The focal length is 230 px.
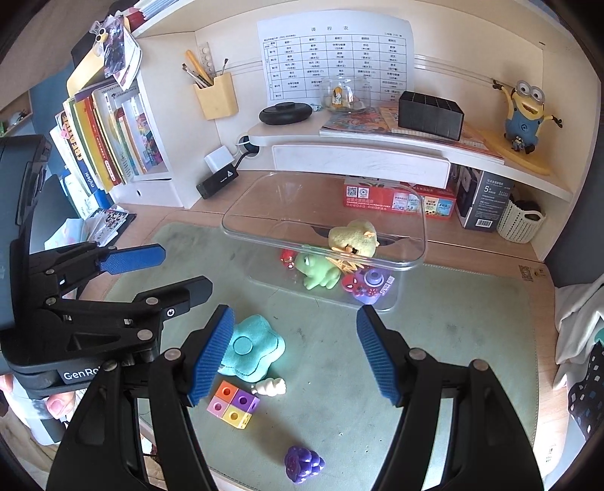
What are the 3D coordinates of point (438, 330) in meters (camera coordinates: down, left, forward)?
(0.103, -0.174, 0.231)

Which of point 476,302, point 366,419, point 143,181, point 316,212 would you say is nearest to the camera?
point 366,419

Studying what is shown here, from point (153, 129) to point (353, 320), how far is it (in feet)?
1.570

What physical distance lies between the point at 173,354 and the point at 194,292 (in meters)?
0.068

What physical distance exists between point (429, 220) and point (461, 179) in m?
0.109

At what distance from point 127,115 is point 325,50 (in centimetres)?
43.9

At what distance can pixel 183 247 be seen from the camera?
393mm

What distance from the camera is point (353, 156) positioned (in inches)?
10.63

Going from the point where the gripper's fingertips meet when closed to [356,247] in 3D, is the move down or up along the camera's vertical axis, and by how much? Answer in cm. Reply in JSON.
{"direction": "up", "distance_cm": 3.4}

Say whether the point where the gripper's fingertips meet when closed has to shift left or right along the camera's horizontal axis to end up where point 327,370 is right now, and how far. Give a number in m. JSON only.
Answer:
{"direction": "right", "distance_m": 0.033}

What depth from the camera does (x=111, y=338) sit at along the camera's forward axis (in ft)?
0.229

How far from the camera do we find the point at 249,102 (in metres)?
0.438

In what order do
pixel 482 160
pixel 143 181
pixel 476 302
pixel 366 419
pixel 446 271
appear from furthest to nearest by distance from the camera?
pixel 143 181
pixel 446 271
pixel 476 302
pixel 482 160
pixel 366 419

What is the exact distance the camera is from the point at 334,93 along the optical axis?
308 millimetres

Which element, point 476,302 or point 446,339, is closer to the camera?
point 446,339

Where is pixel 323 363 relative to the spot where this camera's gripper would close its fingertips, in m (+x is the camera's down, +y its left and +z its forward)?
(0.093, -0.029, 0.100)

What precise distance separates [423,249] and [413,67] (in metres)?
0.346

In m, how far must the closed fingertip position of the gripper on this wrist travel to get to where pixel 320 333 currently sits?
0.145

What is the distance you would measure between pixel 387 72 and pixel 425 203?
25.2 cm

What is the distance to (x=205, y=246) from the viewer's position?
1.269 ft

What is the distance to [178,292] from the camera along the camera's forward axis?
12.2 centimetres

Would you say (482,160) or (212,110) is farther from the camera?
(212,110)

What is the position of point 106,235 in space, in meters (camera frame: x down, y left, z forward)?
(-0.026, 0.471, 0.434)

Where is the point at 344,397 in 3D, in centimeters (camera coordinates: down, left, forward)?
(15.6, -5.0, 19.8)

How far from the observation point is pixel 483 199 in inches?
11.43

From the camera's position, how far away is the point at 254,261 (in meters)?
0.349

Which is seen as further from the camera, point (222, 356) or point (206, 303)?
point (206, 303)
